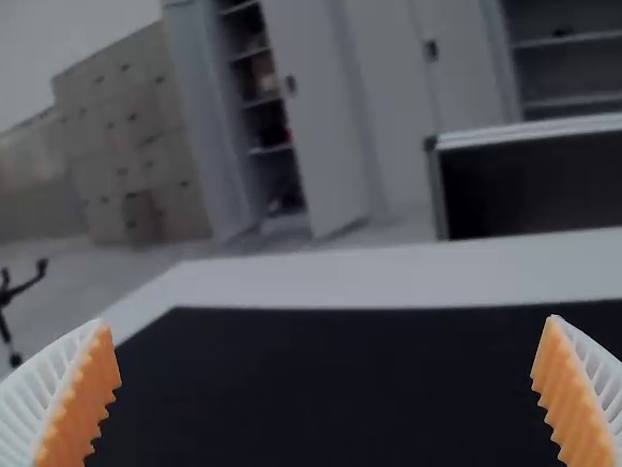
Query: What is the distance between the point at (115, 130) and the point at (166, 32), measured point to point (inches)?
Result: 51.1
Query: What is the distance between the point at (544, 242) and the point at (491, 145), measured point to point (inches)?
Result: 24.7
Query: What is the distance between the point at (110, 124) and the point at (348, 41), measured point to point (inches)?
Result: 93.7
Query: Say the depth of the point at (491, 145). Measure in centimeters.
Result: 144.5
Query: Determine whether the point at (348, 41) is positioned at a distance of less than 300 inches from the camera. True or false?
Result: True
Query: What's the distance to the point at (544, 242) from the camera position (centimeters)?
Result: 87.4
